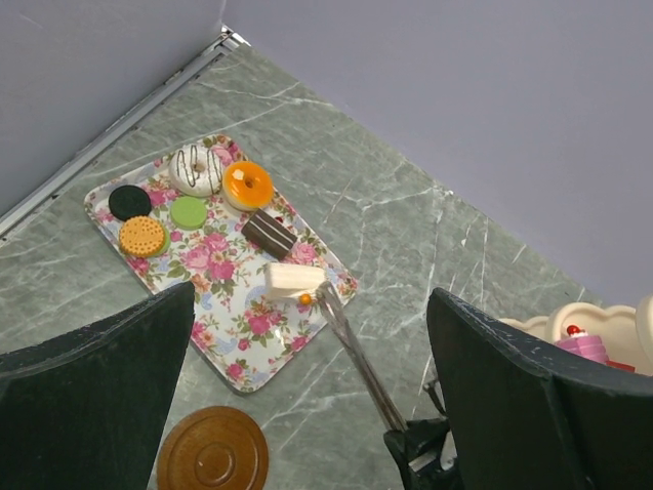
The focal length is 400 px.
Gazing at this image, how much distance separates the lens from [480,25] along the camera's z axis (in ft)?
1.740

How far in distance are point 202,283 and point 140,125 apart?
24.1cm

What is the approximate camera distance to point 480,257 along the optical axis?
68.8cm

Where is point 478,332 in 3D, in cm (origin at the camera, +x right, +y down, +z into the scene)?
(3.8, 2.2, 9.9)

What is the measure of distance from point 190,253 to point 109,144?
192mm

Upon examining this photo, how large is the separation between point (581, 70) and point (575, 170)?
0.518ft

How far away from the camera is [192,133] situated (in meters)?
0.562

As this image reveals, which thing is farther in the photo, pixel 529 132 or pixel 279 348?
pixel 529 132

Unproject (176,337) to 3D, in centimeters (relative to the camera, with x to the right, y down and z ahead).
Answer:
(-5.0, 3.1, 13.3)

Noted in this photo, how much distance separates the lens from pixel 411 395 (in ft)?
1.727

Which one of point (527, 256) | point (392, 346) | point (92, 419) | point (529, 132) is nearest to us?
point (92, 419)

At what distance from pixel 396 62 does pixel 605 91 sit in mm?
286

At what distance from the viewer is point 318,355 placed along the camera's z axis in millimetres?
499

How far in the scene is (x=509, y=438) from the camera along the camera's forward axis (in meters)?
0.081

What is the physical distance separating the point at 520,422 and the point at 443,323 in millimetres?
51

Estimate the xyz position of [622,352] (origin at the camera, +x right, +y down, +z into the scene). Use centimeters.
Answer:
(39.5, 14.3, 52.9)

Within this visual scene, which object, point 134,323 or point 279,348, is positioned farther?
point 279,348

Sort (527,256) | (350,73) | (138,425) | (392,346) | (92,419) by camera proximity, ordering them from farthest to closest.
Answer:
(527,256), (350,73), (392,346), (138,425), (92,419)

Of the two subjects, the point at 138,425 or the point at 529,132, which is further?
the point at 529,132

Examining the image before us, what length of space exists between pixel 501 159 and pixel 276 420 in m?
0.524

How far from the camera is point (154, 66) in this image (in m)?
0.574

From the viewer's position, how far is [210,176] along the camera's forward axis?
1.660 ft

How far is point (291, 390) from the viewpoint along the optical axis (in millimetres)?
468
